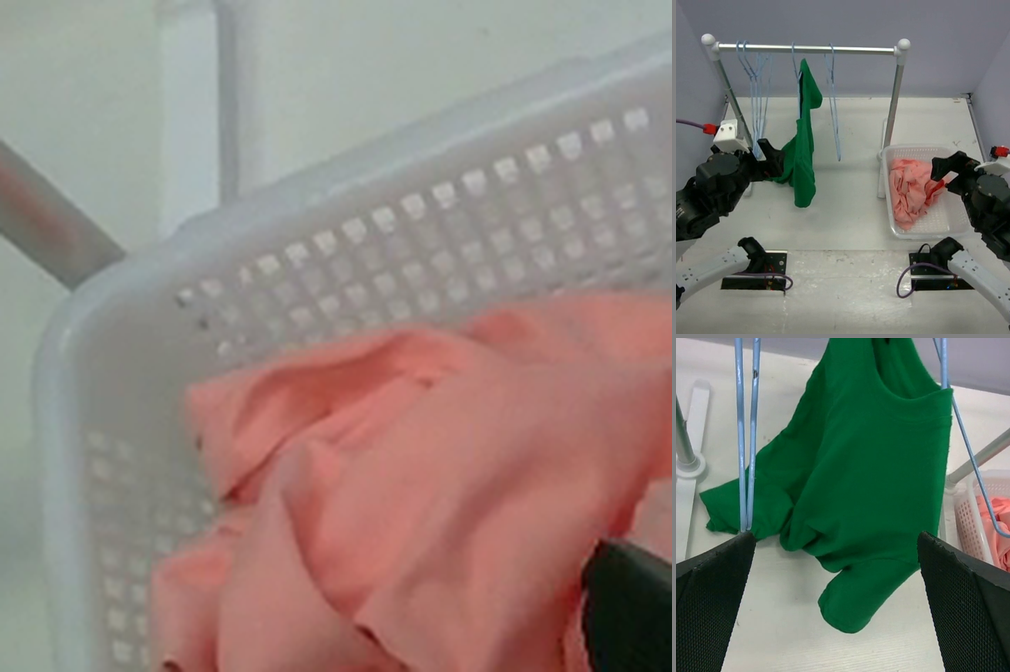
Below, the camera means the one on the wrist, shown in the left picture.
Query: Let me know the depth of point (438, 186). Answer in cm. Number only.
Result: 42.5
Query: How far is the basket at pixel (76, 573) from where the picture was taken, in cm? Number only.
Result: 40.0
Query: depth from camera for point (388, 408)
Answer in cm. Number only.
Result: 40.8
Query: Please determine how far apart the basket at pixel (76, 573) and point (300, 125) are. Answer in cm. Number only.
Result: 25.1
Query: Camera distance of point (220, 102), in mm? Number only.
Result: 579
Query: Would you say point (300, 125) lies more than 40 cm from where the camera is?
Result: yes
